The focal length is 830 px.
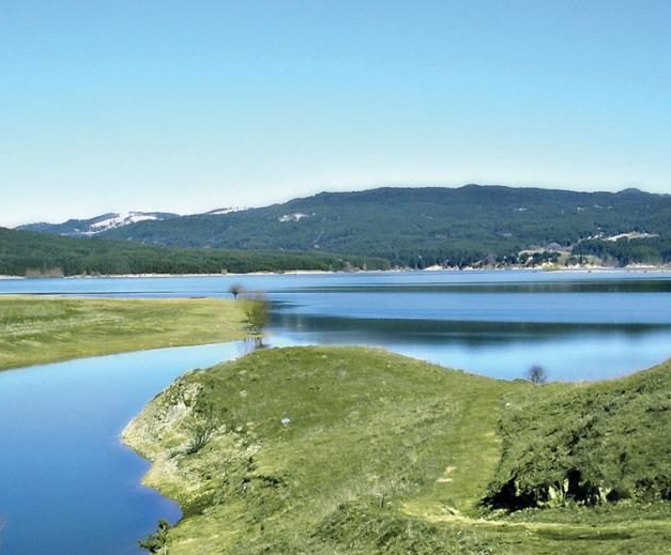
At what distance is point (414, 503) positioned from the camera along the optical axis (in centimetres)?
2827

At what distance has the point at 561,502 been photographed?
82.6 ft

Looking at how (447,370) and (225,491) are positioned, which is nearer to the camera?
(225,491)

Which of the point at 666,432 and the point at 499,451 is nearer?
the point at 666,432

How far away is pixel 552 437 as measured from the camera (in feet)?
103

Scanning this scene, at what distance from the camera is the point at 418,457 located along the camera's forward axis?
110 feet

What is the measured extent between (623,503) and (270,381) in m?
33.6

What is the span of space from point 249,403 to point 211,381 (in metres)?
6.20

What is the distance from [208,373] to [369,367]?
11.8m

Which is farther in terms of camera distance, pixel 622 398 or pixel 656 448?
pixel 622 398

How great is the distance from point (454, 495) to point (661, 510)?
8.47 m

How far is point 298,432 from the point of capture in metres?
45.3

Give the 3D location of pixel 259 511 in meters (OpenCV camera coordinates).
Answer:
(-3.10, 9.65, 34.60)

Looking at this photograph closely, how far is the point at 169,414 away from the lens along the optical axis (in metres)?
55.8

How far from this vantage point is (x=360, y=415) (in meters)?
46.3

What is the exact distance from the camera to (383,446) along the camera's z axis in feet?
120

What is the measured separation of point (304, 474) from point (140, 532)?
775 cm

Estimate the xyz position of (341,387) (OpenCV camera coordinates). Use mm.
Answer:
(418, 6810, 51359)

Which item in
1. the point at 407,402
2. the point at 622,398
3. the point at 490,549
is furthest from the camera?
the point at 407,402

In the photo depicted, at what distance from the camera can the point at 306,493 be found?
34.0 meters

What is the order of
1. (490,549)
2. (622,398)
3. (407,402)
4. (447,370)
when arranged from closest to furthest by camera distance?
(490,549) → (622,398) → (407,402) → (447,370)

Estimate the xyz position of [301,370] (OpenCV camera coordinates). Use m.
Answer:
(-2.24, 6.18, 55.19)

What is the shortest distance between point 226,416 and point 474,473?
23.1 m
